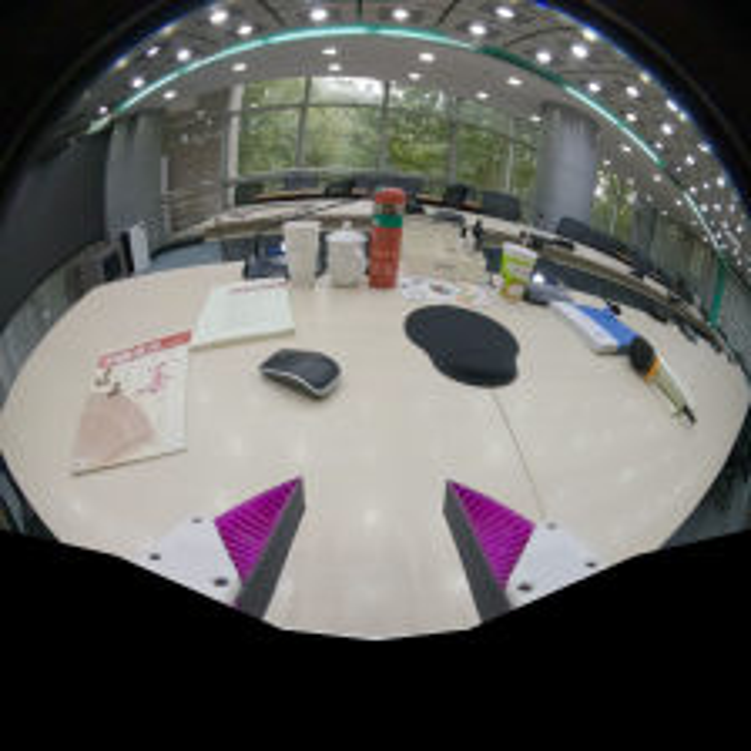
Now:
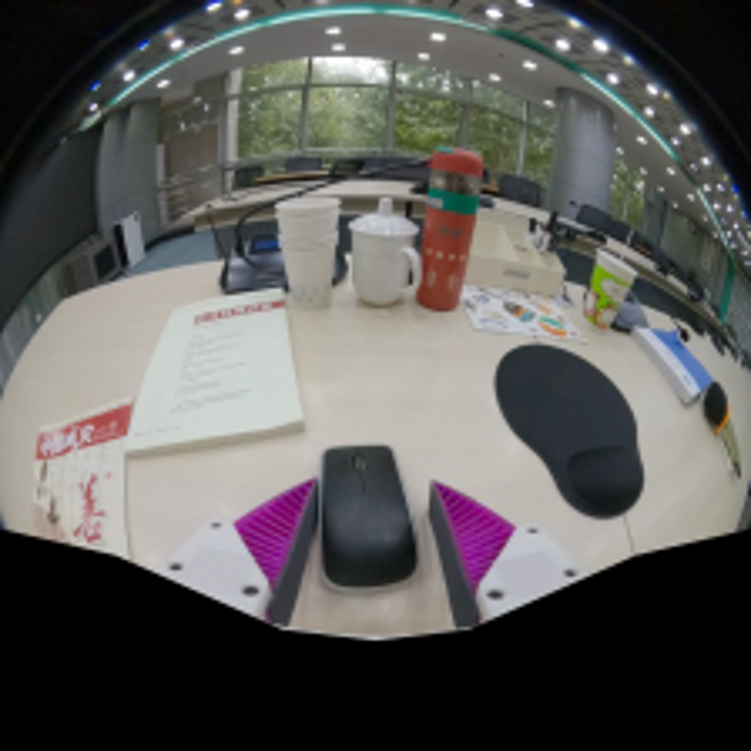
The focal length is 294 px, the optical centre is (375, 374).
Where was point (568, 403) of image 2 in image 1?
[455, 332]
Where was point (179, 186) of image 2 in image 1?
[181, 198]
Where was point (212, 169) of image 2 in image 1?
[215, 183]
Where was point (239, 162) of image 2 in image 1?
[239, 178]
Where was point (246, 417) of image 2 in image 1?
[265, 328]
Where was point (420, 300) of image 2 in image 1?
[371, 282]
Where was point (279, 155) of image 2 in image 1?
[278, 173]
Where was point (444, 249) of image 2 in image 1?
[382, 250]
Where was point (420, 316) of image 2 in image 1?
[370, 292]
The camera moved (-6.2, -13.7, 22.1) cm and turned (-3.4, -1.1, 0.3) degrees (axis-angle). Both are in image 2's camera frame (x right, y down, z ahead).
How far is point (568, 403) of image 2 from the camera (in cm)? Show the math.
Match in image 1: (455, 332)
Lens distortion: too large to triangulate
Depth by eye ≈ 27.1 cm
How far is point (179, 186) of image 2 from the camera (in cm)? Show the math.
Match in image 1: (181, 198)
Lens distortion: too large to triangulate
Depth by eye ≈ 333.8 cm
